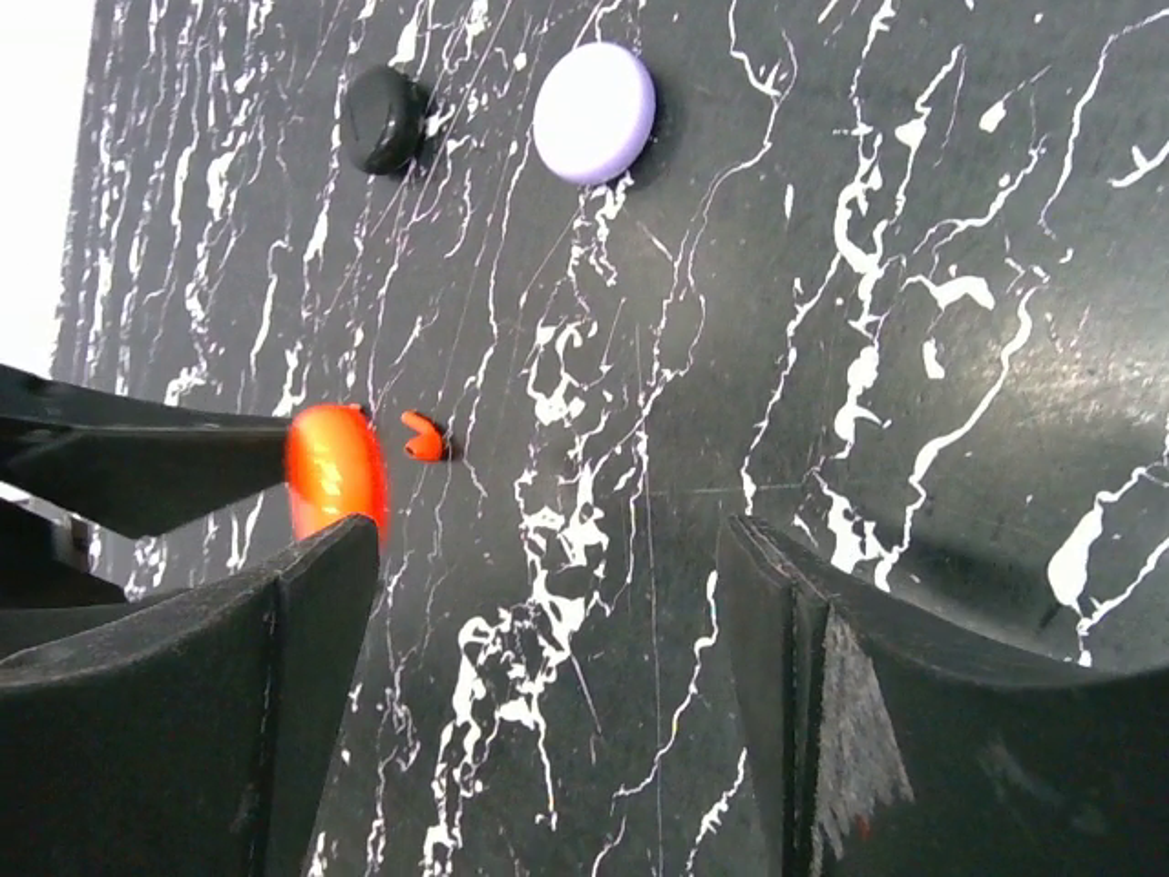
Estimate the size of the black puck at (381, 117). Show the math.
Actual size ~ 4.6 cm
Endpoints: (374, 172), (388, 69)
Size in pixels = sqrt((388 - 374)**2 + (172 - 69)**2) = 104 px
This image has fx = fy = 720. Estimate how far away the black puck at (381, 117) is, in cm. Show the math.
Depth = focal length * actual size / size in pixels = 720 * 4.6 / 104 = 31.8 cm
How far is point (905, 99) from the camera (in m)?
0.21
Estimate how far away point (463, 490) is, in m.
0.32
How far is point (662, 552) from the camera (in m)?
0.26
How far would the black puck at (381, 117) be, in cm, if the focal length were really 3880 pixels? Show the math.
Depth = focal length * actual size / size in pixels = 3880 * 4.6 / 104 = 171.6 cm
